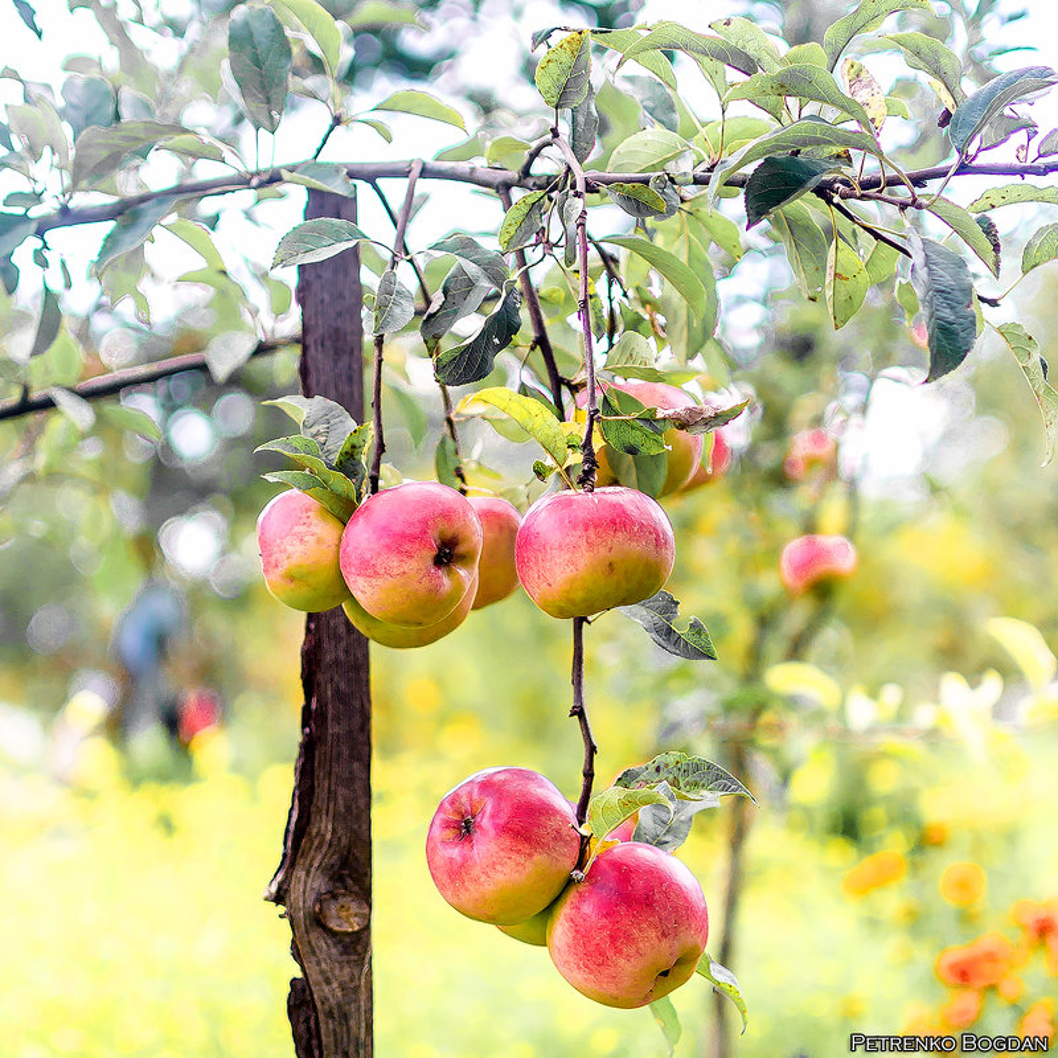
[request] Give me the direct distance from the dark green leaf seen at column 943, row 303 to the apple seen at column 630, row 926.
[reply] Approximately 31.7cm.
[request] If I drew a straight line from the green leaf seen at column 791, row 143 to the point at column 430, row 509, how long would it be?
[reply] Approximately 23.4cm.
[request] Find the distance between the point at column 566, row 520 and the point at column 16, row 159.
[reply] Approximately 39.5cm.
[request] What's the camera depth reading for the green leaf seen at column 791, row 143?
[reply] Approximately 66.3cm.
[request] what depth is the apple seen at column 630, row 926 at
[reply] Approximately 69.6cm.
